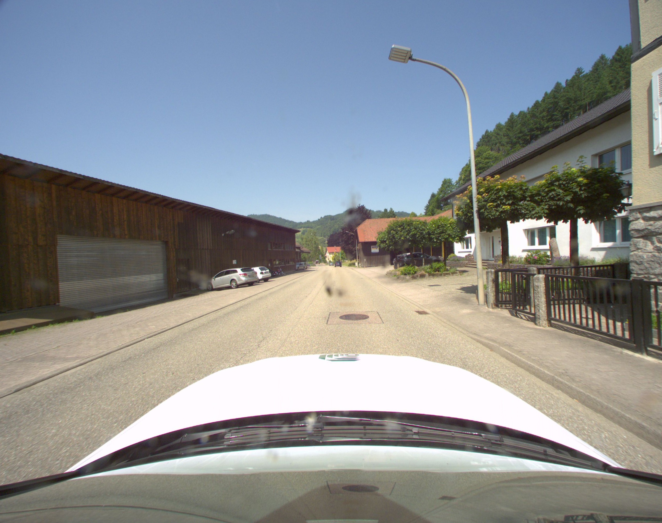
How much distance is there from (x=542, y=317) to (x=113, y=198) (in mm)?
20627

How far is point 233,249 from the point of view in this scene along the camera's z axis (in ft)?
86.2

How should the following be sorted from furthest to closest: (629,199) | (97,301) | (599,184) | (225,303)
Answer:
(97,301) → (225,303) → (599,184) → (629,199)

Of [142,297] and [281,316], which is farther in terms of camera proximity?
[142,297]

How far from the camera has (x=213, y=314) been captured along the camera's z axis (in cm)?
829

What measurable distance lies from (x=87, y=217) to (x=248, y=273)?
9.22m

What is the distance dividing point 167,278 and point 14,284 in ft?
25.7

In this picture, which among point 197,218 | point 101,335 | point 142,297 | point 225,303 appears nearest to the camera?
point 101,335

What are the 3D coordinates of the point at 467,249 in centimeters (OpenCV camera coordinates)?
(1188, -94, 2238)

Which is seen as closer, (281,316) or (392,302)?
(281,316)

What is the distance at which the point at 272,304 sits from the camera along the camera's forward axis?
938 centimetres

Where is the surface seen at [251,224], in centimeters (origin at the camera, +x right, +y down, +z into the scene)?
(-1011, -421, 2992)

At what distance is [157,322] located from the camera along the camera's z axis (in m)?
7.15

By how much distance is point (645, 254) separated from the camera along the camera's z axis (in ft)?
14.4

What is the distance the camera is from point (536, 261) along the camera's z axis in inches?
520

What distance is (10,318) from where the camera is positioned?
9.95 metres

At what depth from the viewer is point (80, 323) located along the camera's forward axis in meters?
9.41

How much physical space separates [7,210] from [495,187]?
18.9 metres

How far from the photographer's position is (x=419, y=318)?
20.9 ft

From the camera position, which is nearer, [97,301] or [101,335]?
[101,335]

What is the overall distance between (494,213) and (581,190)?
2.27 m

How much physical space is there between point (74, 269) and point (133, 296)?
3534mm

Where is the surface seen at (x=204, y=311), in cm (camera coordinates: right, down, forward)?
(-462, 179, 875)
